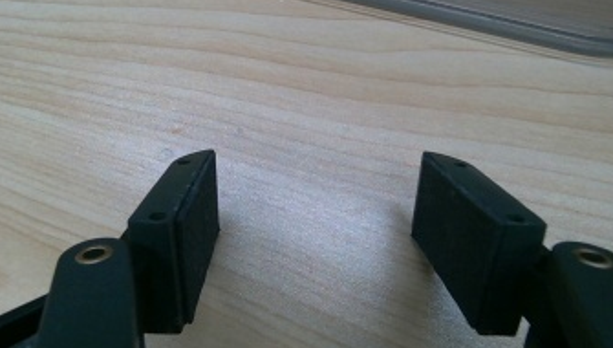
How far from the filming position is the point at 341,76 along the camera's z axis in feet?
0.454

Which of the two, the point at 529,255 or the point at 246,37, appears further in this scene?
the point at 246,37

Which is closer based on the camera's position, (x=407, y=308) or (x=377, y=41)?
(x=407, y=308)

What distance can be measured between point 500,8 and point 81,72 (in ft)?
0.518

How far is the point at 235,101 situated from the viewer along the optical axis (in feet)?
0.428

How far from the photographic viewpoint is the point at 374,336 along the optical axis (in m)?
0.100

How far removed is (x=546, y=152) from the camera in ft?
0.422

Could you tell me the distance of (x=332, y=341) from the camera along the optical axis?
0.324ft

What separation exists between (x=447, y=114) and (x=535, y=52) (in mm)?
47

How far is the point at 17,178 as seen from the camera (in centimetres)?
11.3

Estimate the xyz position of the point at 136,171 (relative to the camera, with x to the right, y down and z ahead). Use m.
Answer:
(-0.051, -0.001, 0.117)

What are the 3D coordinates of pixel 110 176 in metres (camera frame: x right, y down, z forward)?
(-0.058, 0.001, 0.115)

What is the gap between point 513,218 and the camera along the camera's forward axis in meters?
0.070

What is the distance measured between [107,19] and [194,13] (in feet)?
0.109

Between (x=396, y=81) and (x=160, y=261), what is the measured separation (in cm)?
10.3

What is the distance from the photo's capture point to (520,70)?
14.4 centimetres

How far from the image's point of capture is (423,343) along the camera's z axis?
0.100 metres

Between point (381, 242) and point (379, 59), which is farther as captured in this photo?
point (379, 59)

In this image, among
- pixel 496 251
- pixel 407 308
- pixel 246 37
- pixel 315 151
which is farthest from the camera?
pixel 246 37

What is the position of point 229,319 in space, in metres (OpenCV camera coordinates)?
(-0.019, 0.037, 0.099)

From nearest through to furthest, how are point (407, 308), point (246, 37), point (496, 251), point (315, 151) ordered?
point (496, 251) → point (407, 308) → point (315, 151) → point (246, 37)

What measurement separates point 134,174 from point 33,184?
29 mm
